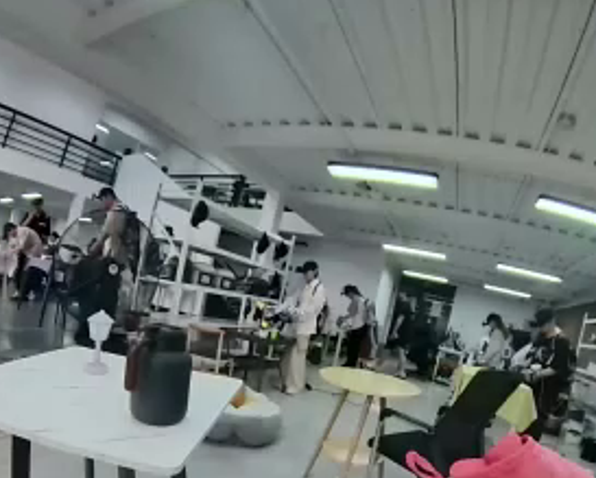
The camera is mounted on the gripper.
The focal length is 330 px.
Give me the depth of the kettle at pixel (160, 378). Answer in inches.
26.7 in
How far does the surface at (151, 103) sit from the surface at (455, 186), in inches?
135.7 in
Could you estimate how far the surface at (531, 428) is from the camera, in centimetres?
195.6 cm
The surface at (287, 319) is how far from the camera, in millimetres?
3758 mm
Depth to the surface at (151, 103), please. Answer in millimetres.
3393 mm
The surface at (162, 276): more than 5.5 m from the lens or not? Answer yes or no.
No
